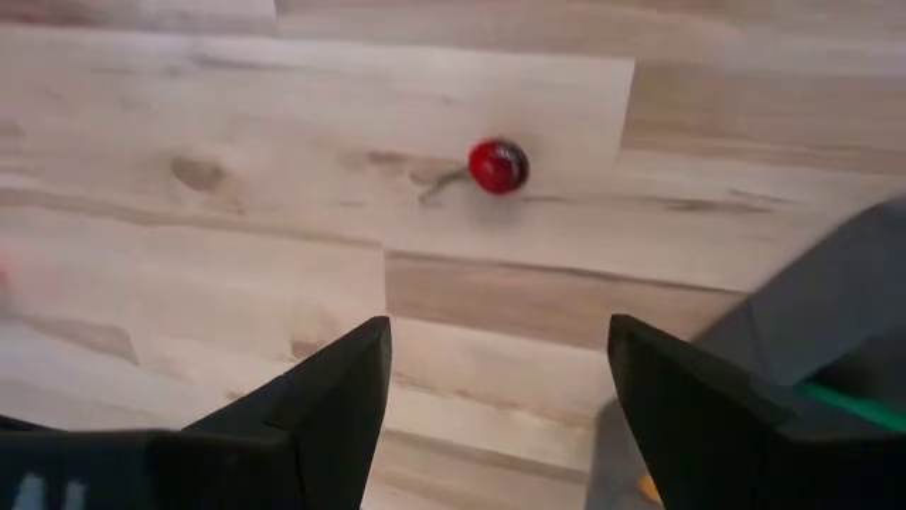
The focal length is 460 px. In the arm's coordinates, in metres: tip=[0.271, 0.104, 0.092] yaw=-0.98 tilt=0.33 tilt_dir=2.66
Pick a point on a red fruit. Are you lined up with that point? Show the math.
Red fruit: pixel (499, 162)
Spot straight below the gripper: (555, 186)
Error right in the picture ≈ -0.021 m
Error up in the picture ≈ 0.014 m
Picture right, in the arm's axes = (cos(yaw), sin(yaw)) = (cos(-0.98), sin(-0.98)) = (0.557, -0.830)
Picture up, in the arm's axes = (-sin(yaw), cos(yaw)) = (0.830, 0.557)
Move = error right · picture right + error up · picture up = -0.021 · (0.557, -0.830) + 0.014 · (0.830, 0.557) = (0.000, 0.025) m
Target = tip + move = (0.271, 0.104) + (0.000, 0.025) = (0.271, 0.129) m
Distance to move = √(0.000² + 0.025²) = 0.025 m
Lined up (within 0.02 m)? 0.025 ≥ 0.02, so no
